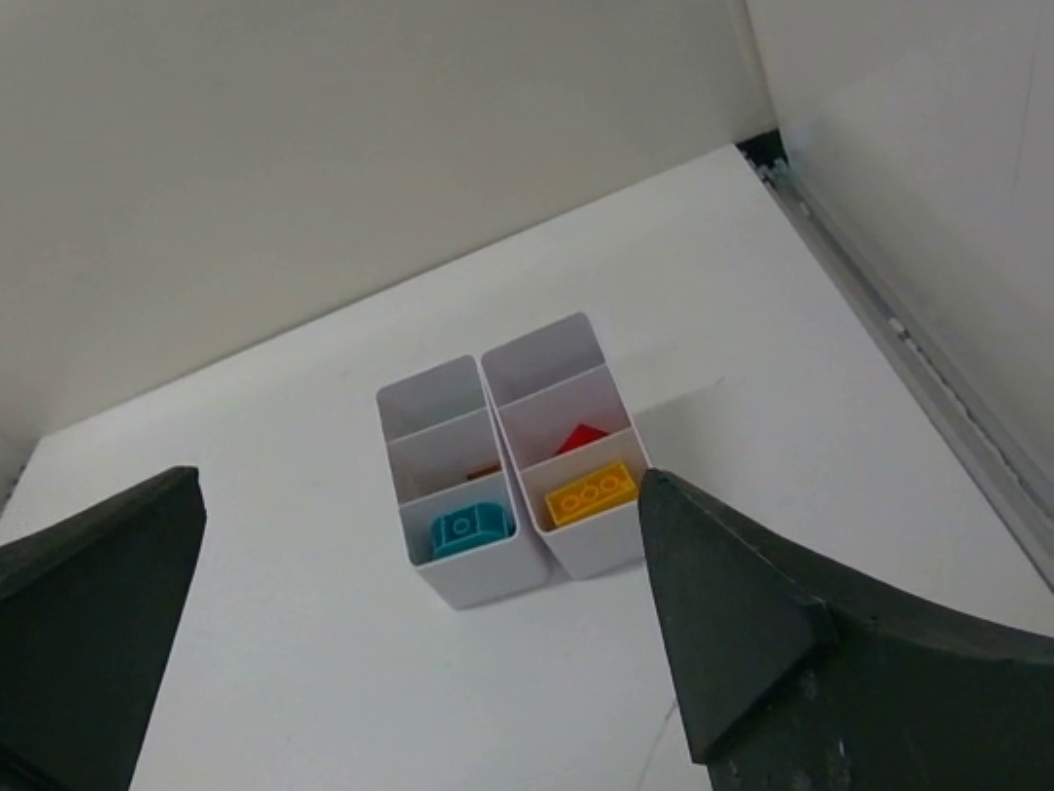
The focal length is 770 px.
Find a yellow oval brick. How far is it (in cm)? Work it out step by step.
Location: (606, 489)
Edges: (550, 508), (632, 478)
Size in the image = √((632 - 550)² + (508 - 478)²) = 87 px
True size ≈ 6.5 cm
Depth = focal length × true size / size in the image = 770 × 6.5 / 87 = 57.5 cm
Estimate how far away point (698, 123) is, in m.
0.887
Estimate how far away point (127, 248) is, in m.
0.971
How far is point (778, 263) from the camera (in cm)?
73.2
